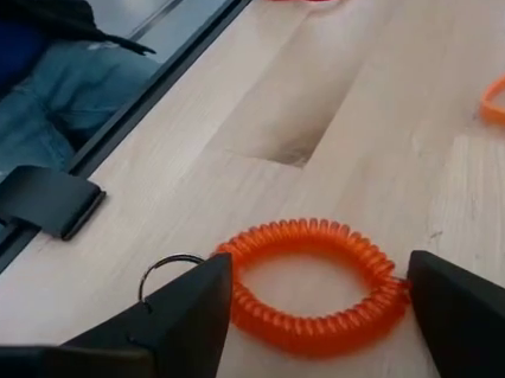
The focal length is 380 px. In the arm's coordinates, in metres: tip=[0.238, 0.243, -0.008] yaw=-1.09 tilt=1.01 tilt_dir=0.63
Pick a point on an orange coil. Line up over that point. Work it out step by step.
Orange coil: pixel (313, 337)
Where the gripper would land: (320, 267)
Error right in the picture ≈ -0.001 m
Error up in the picture ≈ -0.022 m
Picture right, in the arm's axes = (cos(yaw), sin(yaw)) = (cos(-1.09), sin(-1.09)) = (0.462, -0.887)
Picture up, in the arm's axes = (-sin(yaw), cos(yaw)) = (0.887, 0.462)
Move = error right × picture right + error up × picture up = -0.001 × (0.462, -0.887) + (-0.022) × (0.887, 0.462) = (-0.020, -0.009) m
Target = tip + move = (0.238, 0.243) + (-0.020, -0.009) = (0.218, 0.234) m
Distance to move = √((-0.020)² + (-0.009)²) = 0.022 m
Lined up before moving (within 0.02 m)? 0.022 ≥ 0.02, so no
